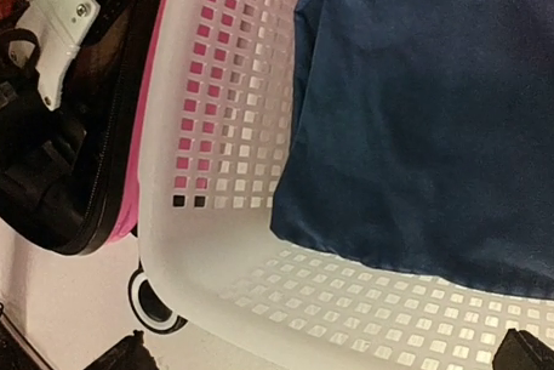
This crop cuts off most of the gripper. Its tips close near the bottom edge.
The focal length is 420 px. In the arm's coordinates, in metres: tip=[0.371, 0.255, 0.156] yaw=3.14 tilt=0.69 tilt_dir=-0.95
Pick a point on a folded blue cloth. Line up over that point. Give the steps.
Folded blue cloth: at (490, 94)
Spot straight below the gripper: (433, 270)
Offset right in the picture ~ 0.033 m
Offset up in the picture ~ 0.092 m
Picture right, in the arm's axes = (cos(yaw), sin(yaw)) = (cos(3.14), sin(3.14)) = (-1.000, 0.002)
Picture up, in the arm's axes = (-sin(yaw), cos(yaw)) = (-0.002, -1.000)
Move = offset right * picture right + offset up * picture up = 0.033 * (-1.000, 0.002) + 0.092 * (-0.002, -1.000) = (-0.033, -0.092) m
Goal = tip + move = (0.371, 0.255) + (-0.033, -0.092) = (0.338, 0.163) m
Distance to move = sqrt((-0.033)**2 + (-0.092)**2) = 0.098 m
Lined up already (within 0.02 m)? 0.098 >= 0.02, so no
